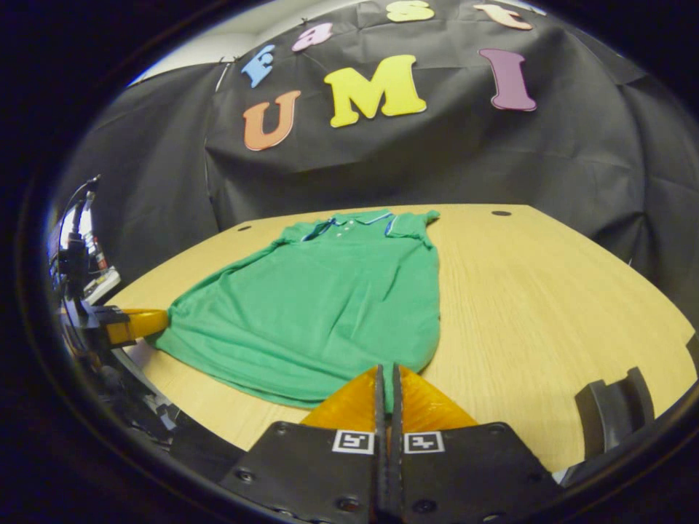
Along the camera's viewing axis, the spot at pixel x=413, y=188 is 711 mm out.
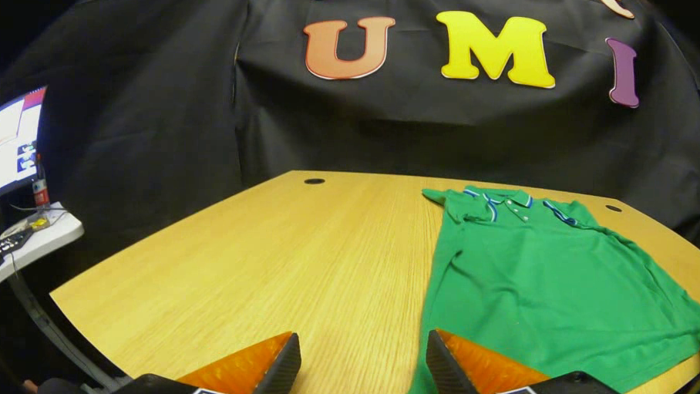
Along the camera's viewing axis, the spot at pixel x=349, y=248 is 322 mm out.
